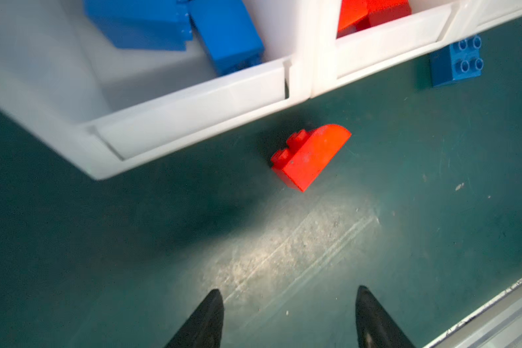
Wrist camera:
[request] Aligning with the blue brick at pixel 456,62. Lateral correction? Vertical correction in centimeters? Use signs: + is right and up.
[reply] [14.0, 7.4]
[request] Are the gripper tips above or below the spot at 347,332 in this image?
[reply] above
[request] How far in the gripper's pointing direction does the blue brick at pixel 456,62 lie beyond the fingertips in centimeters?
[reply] 13.4
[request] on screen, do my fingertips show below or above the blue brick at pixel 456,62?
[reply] below
